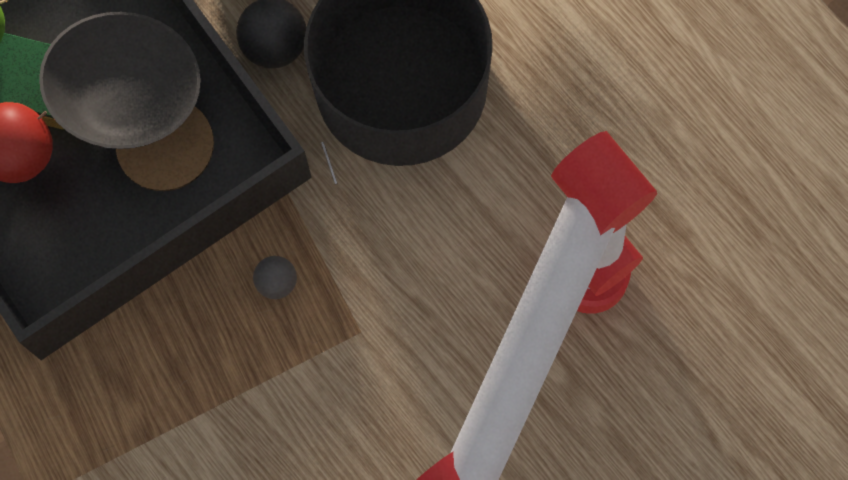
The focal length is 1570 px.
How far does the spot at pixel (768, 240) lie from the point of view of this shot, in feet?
4.8 feet

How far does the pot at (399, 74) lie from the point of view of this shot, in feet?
4.9 feet

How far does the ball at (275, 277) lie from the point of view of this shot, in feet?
4.6 feet

